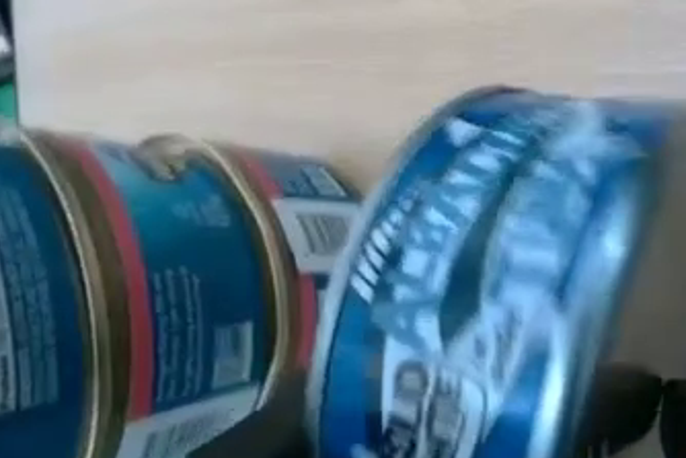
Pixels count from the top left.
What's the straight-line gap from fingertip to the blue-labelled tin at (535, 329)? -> 40 millimetres
